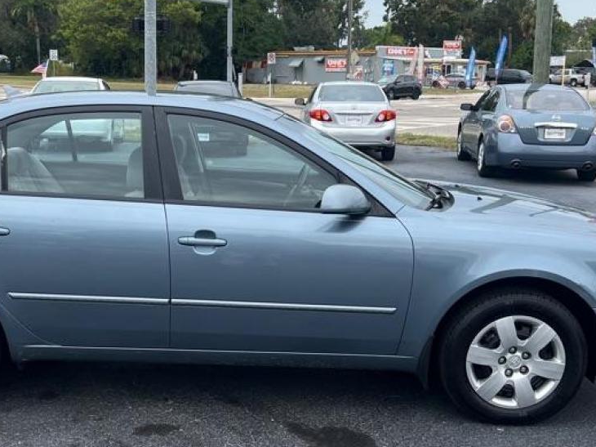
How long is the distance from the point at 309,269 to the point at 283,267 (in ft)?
0.39

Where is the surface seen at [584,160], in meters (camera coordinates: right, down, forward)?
(4.20, -0.91, 13.74)

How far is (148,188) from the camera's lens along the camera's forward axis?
4375mm

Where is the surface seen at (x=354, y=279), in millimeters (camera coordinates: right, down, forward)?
(264, 262, 4297)

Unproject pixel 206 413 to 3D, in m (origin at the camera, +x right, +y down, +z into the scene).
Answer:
(-0.46, 0.96, 4.54)

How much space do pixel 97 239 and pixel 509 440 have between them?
217 cm

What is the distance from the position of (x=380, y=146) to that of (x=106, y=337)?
12811 millimetres

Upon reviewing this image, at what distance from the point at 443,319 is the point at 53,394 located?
81.5 inches

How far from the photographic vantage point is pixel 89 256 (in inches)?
168

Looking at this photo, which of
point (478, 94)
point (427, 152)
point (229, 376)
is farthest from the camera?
point (478, 94)

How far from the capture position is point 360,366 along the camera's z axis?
4.46m

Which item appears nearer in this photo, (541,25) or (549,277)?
(549,277)

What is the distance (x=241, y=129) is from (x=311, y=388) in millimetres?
1471

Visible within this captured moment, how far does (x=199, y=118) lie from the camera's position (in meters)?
4.51

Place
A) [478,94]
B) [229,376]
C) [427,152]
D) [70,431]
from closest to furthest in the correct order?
[70,431]
[229,376]
[427,152]
[478,94]

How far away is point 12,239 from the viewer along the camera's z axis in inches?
167

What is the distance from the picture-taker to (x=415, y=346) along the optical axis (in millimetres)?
4418

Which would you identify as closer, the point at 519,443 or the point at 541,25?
the point at 519,443

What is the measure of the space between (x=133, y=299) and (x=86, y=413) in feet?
2.25

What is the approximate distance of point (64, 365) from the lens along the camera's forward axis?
17.0 ft

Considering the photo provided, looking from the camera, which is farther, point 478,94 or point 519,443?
point 478,94

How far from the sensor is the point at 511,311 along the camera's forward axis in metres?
4.41

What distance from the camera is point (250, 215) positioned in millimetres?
4335
